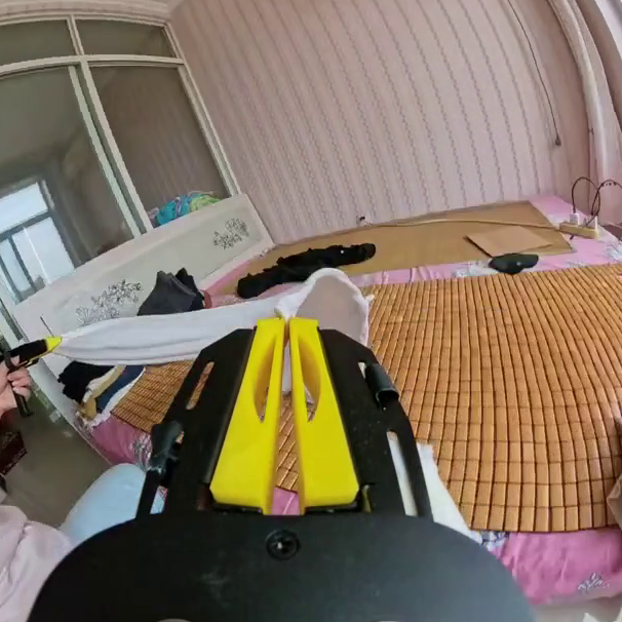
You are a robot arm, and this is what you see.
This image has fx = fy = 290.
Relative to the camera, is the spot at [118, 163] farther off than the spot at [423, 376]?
yep
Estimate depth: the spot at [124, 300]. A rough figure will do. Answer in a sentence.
The range from the camera to the spot at [124, 300] is 1.3 m.
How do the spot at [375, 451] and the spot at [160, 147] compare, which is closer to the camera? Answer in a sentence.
Between the spot at [160, 147] and the spot at [375, 451], the nearer to the camera turns out to be the spot at [375, 451].
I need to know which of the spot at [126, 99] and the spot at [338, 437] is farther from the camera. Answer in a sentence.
From the camera's viewpoint, the farther of the spot at [126, 99] and the spot at [338, 437] is the spot at [126, 99].
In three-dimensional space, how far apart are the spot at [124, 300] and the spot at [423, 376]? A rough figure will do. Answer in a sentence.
The real-world distance between the spot at [124, 300] and the spot at [423, 376] is approximately 1.4 m.
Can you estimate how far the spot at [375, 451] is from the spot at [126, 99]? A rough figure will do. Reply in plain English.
Straight-line distance, the spot at [126, 99] to the spot at [375, 451]: 2.4 m.
